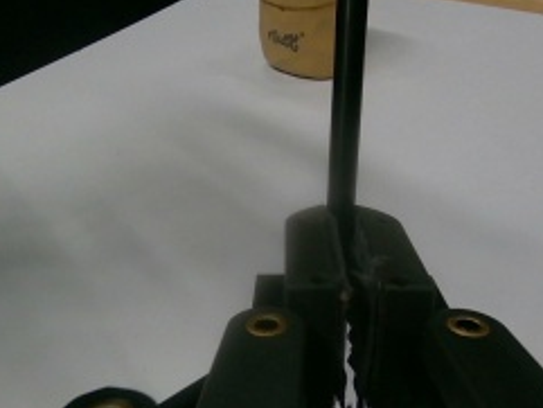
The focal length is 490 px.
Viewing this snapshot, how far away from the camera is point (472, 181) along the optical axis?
0.274 meters

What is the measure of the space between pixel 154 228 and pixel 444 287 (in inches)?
6.69

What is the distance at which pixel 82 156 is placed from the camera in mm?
376

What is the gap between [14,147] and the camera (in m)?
0.406

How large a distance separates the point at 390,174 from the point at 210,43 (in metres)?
0.267

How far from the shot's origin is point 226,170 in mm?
328

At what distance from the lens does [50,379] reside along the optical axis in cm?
23.2

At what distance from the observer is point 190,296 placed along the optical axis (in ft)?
0.830

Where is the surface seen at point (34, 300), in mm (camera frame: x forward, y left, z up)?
(273, 131, -54)

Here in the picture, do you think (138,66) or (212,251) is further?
(138,66)

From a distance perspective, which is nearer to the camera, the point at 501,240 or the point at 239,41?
the point at 501,240

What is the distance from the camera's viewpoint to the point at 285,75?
0.408 meters

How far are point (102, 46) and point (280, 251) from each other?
0.376 m

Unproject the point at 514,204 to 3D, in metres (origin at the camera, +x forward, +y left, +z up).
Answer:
(0.255, -0.129, 0.000)

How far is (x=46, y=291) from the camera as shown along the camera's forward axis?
27.7cm

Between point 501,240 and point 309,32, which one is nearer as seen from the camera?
point 501,240

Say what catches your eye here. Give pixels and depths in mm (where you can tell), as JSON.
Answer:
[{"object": "cup", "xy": [298, 14], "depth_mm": 360}, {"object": "rod", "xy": [348, 93]}]

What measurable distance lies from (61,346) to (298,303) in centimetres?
20.9
